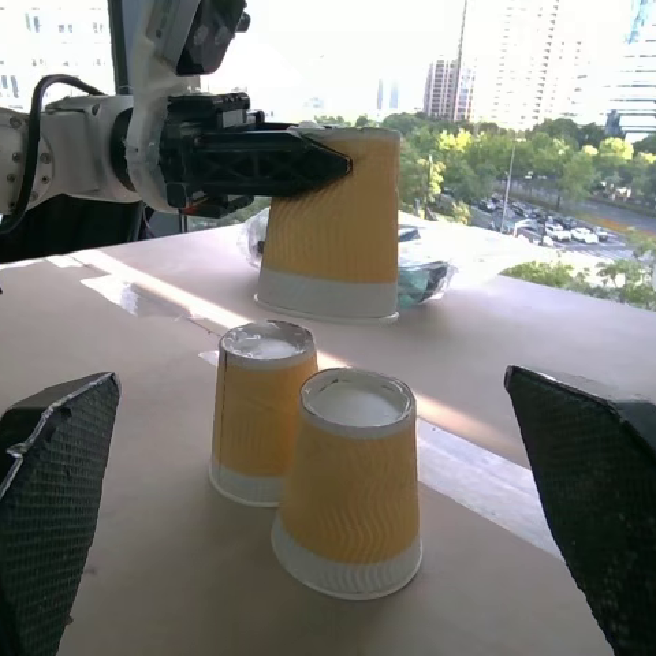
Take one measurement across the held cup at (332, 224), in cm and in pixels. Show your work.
True size: about 6.4 cm
Edge pixels: (268, 223), (398, 226)
Apparent size = sqrt((398 - 268)^2 + (226 - 223)^2) = 130 px
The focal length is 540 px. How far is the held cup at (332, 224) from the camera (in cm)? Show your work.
Depth = focal length * true size / apparent size = 540 * 6.4 / 130 = 26.6 cm
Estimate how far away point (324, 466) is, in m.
0.238
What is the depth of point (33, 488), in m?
0.067
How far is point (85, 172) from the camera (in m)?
0.307
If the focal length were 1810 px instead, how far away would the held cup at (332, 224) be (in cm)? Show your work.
Depth = focal length * true size / apparent size = 1810 * 6.4 / 130 = 89.1 cm
